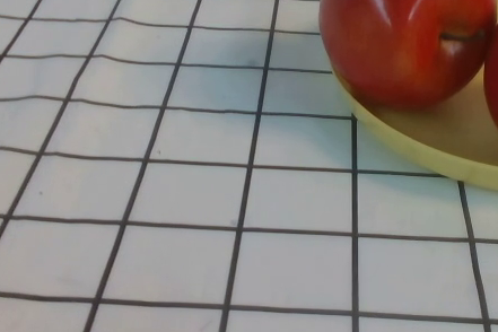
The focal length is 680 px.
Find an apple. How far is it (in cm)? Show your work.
Position in the image: (409, 18)
Edge pixels: (320, 3), (493, 31)
Size in pixels = sqrt((493 - 320)^2 + (31 - 3)^2) = 175 px
Actual size ≈ 8.1 cm
Depth = focal length * actual size / size in pixels = 680 * 8.1 / 175 = 31.5 cm
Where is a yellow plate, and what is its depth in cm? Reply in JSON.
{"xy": [454, 140], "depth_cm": 33.3}
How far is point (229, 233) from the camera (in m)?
0.290
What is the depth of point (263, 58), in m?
0.390
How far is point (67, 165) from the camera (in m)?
0.321
